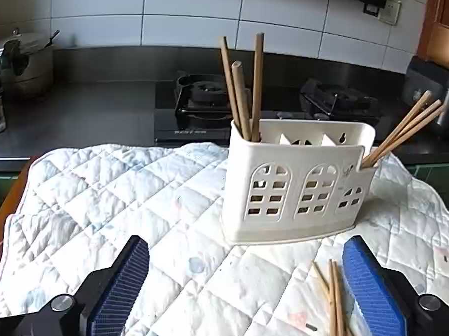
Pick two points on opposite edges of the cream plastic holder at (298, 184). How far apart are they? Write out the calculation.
True size ~ 15.8 cm
Opposite edges: (296, 240), (300, 120)
Apparent size = sqrt((300 - 296)**2 + (240 - 120)**2) = 120 px
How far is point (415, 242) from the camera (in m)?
0.413
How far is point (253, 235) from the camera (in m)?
0.377
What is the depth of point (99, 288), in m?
0.079
